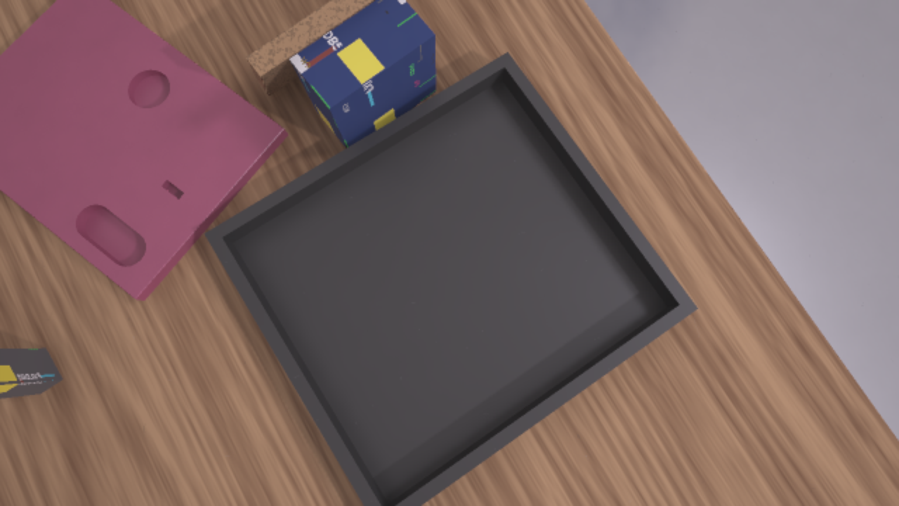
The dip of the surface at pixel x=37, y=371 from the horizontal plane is 90°.
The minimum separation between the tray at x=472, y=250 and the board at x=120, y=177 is 11 millimeters.
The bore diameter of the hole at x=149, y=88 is 27 millimeters.
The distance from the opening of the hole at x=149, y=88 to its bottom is 7 millimeters.
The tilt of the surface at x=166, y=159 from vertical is 90°.
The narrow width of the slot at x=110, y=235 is 22 millimeters.
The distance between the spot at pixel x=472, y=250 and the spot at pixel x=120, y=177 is 226 millimeters.
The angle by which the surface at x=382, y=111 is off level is 90°.
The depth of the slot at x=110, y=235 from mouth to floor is 9 millimeters.
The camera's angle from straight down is 11°.
